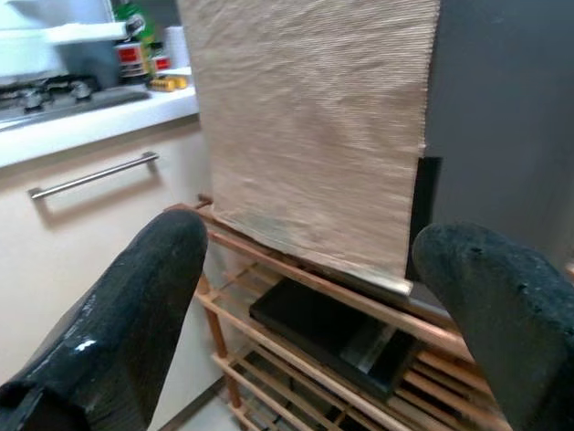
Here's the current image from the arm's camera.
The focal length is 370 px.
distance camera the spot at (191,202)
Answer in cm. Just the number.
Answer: 69.7
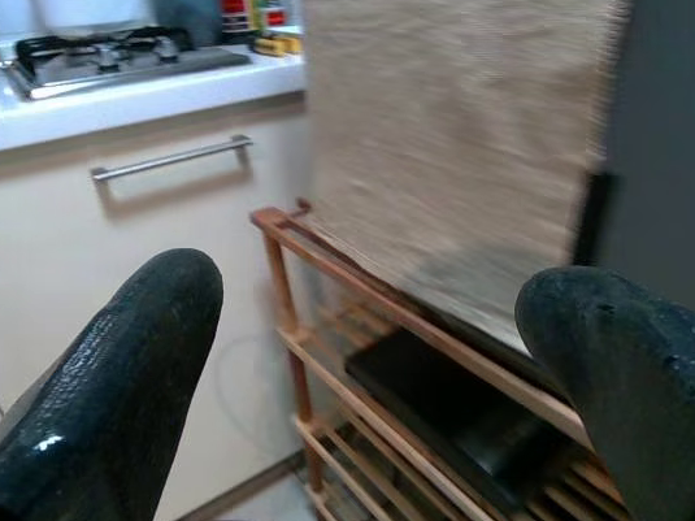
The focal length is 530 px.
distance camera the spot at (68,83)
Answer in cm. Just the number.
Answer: 57.4
